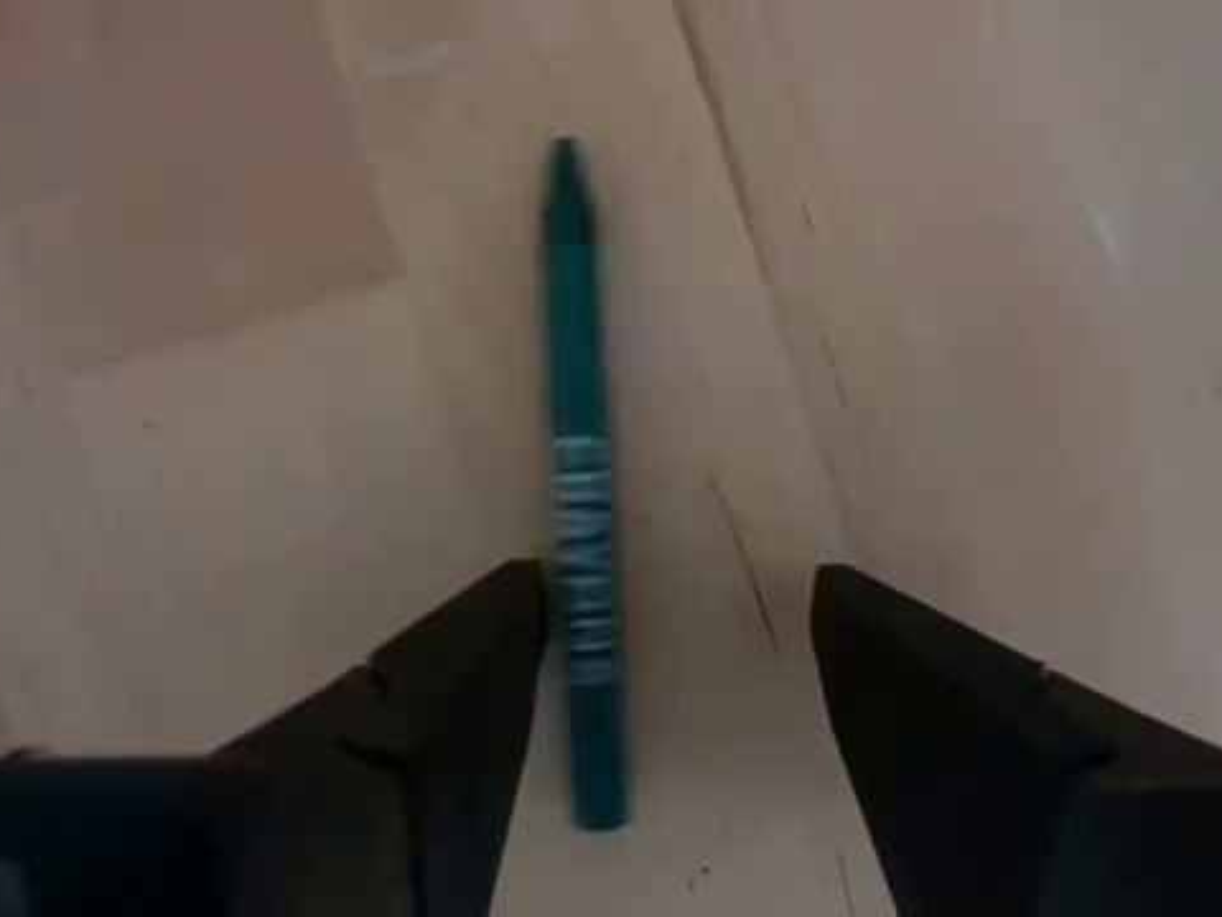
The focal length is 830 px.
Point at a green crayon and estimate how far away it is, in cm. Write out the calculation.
Pixel: (579, 485)
Edge pixels: (565, 141), (603, 830)
Size in the image = sqrt((603 - 565)**2 + (830 - 141)**2) = 690 px
True size ~ 8.6 cm
Distance = focal length * true size / size in the image = 830 * 8.6 / 690 = 10.3 cm
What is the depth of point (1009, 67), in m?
0.11
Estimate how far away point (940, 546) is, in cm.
10.9
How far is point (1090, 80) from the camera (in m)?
0.11
